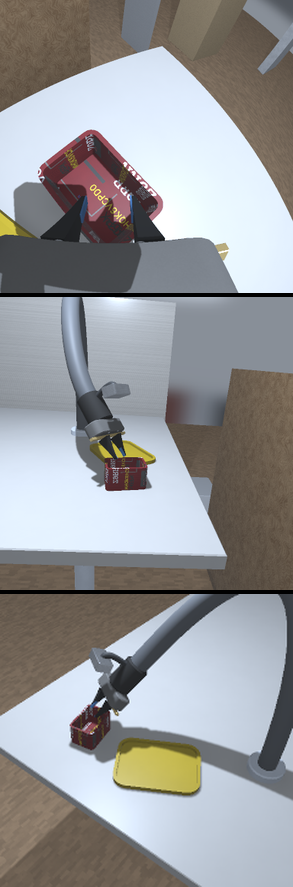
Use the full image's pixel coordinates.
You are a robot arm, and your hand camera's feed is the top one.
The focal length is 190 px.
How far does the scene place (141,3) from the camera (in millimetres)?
1167

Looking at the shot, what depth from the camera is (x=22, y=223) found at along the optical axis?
0.519ft

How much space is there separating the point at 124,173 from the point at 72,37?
565mm

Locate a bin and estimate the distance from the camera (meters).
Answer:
(99, 187), 0.192 meters

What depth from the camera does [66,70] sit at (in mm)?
628

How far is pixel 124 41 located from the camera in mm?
1631

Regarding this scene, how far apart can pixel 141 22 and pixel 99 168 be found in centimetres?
152.6

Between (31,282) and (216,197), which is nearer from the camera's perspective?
(31,282)

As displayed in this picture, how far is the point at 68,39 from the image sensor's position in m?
0.51

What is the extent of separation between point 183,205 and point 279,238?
182mm

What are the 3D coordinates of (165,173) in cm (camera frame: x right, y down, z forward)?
(2.2, 3.2, 21.7)

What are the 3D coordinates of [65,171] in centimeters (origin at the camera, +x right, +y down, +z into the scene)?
(-8.3, 2.6, 17.8)

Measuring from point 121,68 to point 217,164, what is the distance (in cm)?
19.6

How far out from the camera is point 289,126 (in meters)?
1.72

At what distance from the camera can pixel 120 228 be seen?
0.18 meters

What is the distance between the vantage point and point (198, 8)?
4.156 ft
